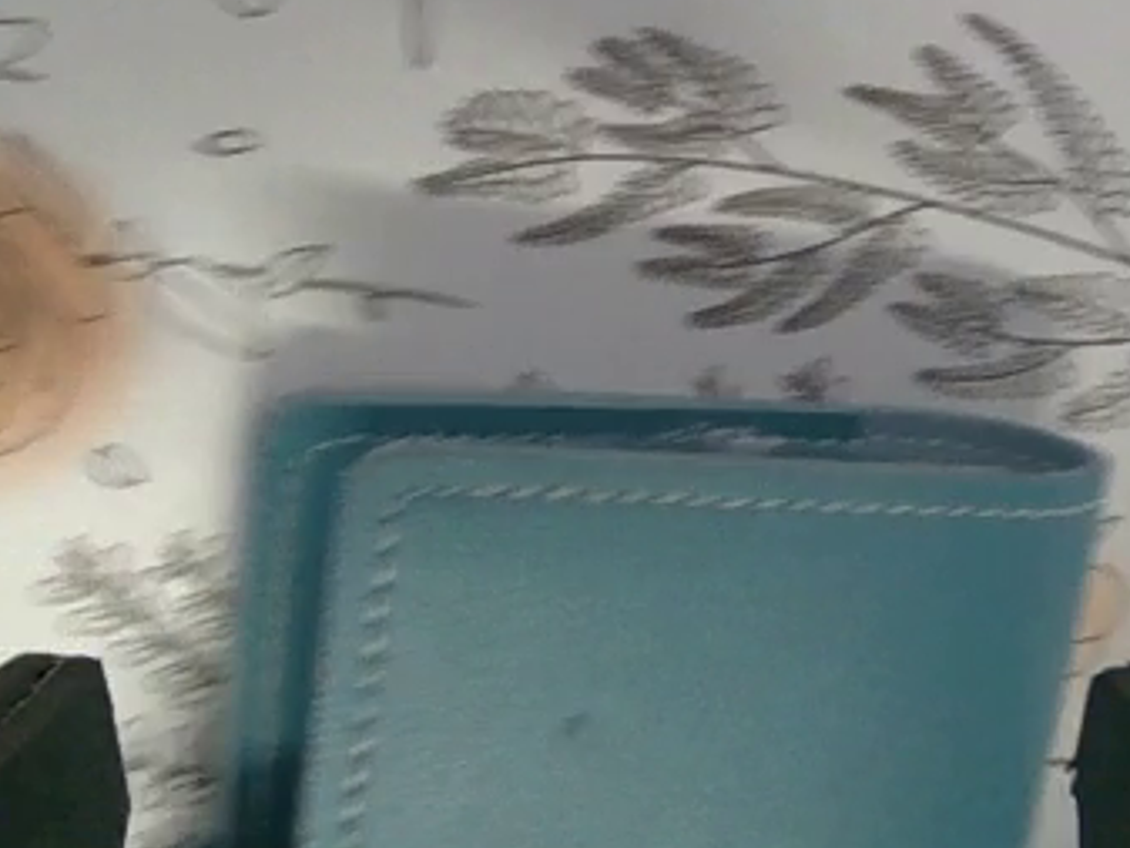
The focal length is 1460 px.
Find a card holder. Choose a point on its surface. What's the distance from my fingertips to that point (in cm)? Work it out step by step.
Where the fingertips would meet: at (607, 735), depth ≈ 9.5 cm
Card holder: at (658, 631), depth ≈ 11.9 cm
Forward = object depth − fingertip depth = 11.9 − 9.5 = 2.4 cm
Right of the fingertips ≈ 0.5 cm
Down from the fingertips ≈ 0.0 cm
Straight-line distance = √(forward² + right² + down²) = √(2.4² + 0.5² + 0.0²) = 2.5 cm
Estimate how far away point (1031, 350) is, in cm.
14.8
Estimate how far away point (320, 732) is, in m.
0.114
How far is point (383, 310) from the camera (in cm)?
12.9
